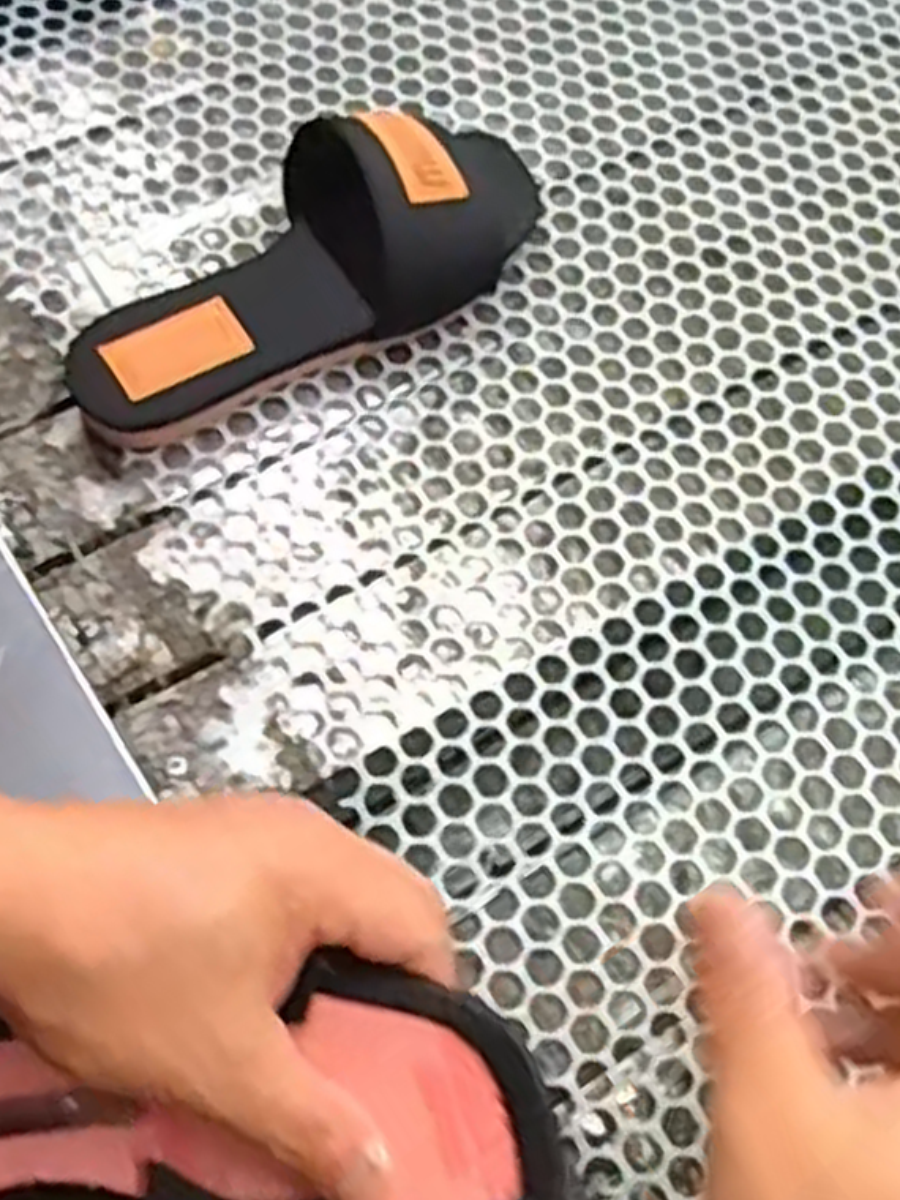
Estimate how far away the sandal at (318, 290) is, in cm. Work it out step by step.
Edge pixels: (65, 380), (530, 172)
Physical size ≈ 21.1 cm
Size in pixels = √((530 − 65)² + (380 − 172)²) = 509 px
Focal length ≈ 1180 px
Depth = focal length × physical size / size in pixels = 1180 × 21.1 / 509 = 48.9 cm
